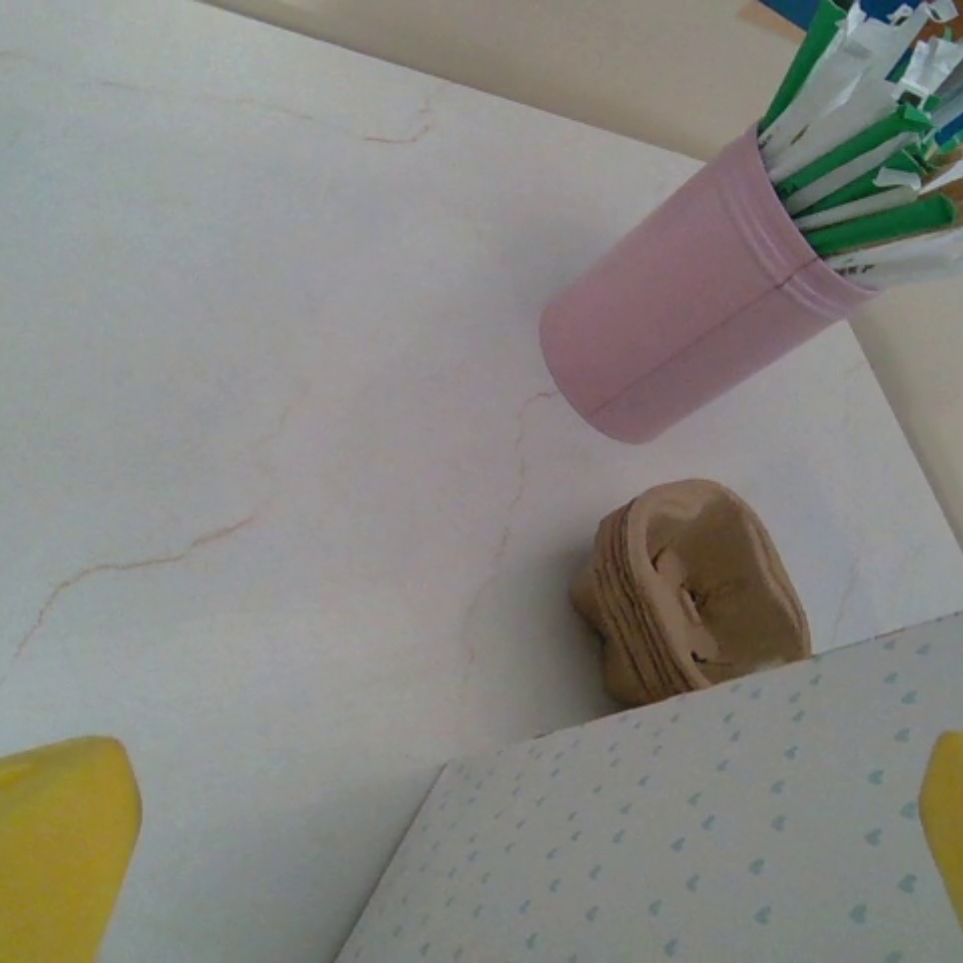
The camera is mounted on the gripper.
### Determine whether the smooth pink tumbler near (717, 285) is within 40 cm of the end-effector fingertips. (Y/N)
Y

